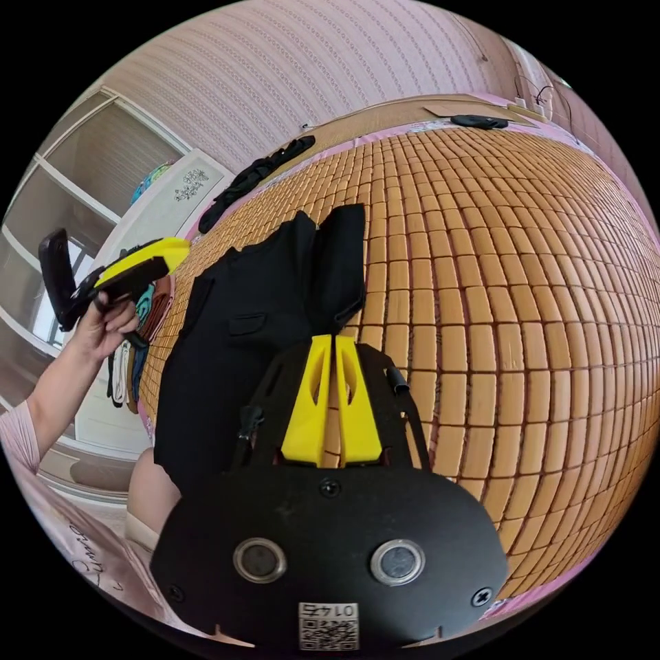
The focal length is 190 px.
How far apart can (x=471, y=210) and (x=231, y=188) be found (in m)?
1.04

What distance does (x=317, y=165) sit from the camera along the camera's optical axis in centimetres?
43.5

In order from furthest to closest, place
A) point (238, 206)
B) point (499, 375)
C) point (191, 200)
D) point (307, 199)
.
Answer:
point (191, 200) → point (238, 206) → point (307, 199) → point (499, 375)

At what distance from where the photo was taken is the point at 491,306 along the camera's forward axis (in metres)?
0.13

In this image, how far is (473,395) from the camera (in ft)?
0.39

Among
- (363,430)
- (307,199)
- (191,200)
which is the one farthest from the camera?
(191,200)

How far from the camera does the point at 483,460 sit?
9.6 centimetres

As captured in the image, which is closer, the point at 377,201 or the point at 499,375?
the point at 499,375

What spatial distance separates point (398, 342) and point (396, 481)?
0.13m

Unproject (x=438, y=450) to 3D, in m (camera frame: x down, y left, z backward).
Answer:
(0.087, -0.082, -0.117)

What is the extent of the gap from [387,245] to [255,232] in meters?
0.36

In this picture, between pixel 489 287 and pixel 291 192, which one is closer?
pixel 489 287

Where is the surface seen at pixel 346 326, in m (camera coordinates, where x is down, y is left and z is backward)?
(-0.010, -0.016, -0.195)

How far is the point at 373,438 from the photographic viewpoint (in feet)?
0.20

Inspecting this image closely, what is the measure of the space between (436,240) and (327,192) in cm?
26.7

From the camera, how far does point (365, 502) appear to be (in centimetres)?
3.9

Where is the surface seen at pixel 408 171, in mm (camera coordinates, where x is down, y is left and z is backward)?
(-286, -135, -245)

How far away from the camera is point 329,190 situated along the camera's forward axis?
326 millimetres

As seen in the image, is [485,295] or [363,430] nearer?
[363,430]

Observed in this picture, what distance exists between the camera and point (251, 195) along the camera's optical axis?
2.114 ft

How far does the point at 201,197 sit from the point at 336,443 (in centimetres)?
183.2

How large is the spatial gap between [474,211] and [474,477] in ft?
0.91

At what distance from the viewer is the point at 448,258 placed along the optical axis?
16.8 cm
